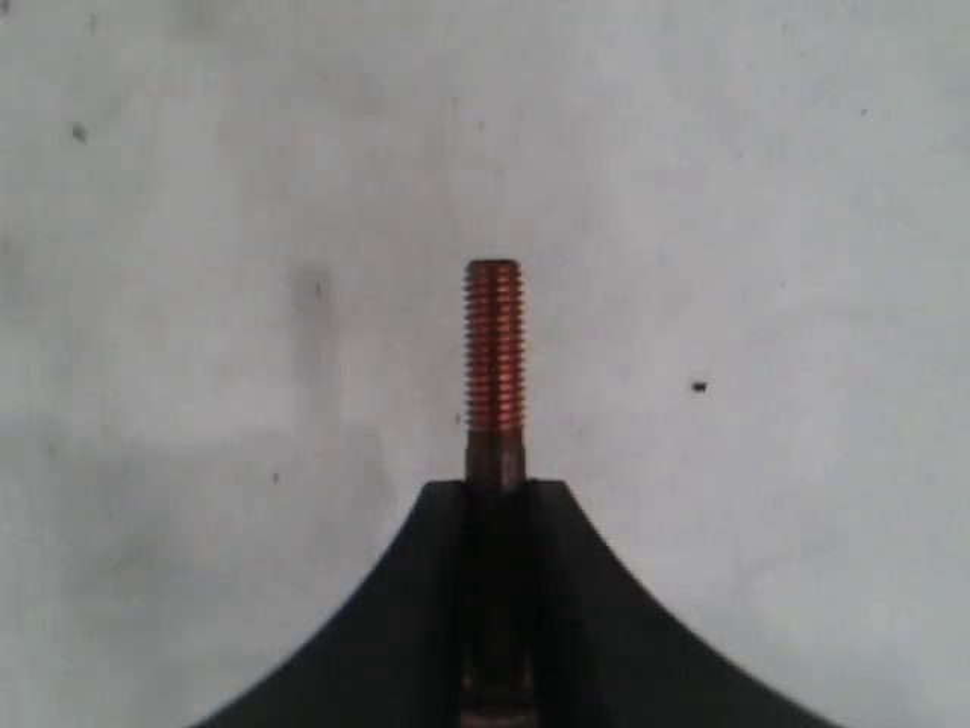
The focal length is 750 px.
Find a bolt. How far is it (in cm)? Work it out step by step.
Pixel: (496, 340)
Edge pixels: (495, 261), (495, 489)
Span in the image = 489 - 261 = 228 px
True span: about 3.4 cm
Depth = focal length * true span / span in the image = 750 * 3.4 / 228 = 11.2 cm
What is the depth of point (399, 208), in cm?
18.1
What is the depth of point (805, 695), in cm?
20.3
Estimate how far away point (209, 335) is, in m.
0.170
